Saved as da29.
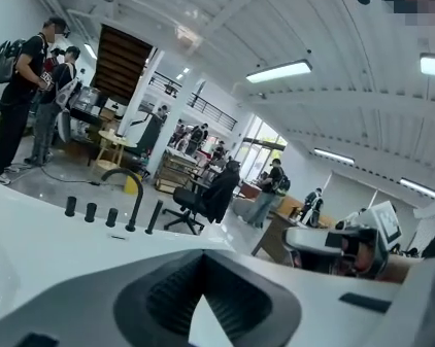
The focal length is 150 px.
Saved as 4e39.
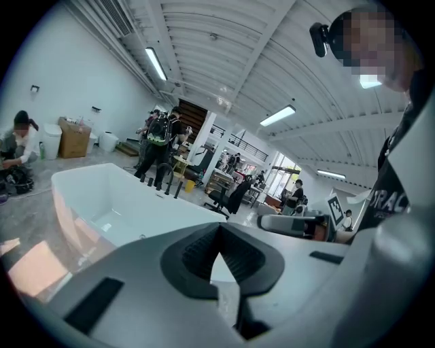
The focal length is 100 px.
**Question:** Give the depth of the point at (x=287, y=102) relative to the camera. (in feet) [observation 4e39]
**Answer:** Roughly 5.1 ft.

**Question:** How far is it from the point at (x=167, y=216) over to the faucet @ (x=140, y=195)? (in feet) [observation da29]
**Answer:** Looks like 4.8 ft.

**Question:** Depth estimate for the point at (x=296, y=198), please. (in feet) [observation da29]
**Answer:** Approximately 16.9 ft.

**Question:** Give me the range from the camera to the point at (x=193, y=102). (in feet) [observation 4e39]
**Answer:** Approximately 9.7 ft.

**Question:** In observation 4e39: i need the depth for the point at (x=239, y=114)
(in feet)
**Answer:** Approximately 9.8 ft.

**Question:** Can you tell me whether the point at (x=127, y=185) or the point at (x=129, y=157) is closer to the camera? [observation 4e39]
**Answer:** The point at (x=127, y=185), by the look of it.

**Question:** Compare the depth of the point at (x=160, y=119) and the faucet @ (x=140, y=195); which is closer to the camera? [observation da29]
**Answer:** The faucet @ (x=140, y=195), by the look of it.

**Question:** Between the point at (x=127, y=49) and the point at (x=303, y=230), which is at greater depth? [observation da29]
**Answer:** The point at (x=127, y=49) lies farther out.

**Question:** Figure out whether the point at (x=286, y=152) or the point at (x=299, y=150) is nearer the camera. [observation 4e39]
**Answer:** The closer one is the point at (x=299, y=150).

